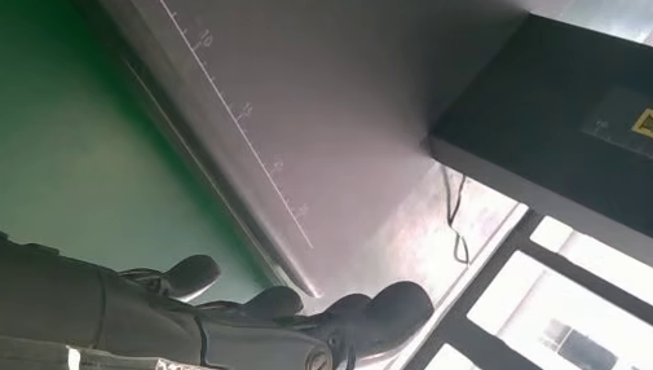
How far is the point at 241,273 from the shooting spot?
0.377 metres

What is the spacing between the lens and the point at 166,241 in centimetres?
32.0

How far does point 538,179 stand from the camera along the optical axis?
14.21 inches

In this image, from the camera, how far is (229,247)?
359mm

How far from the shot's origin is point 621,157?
13.71 inches
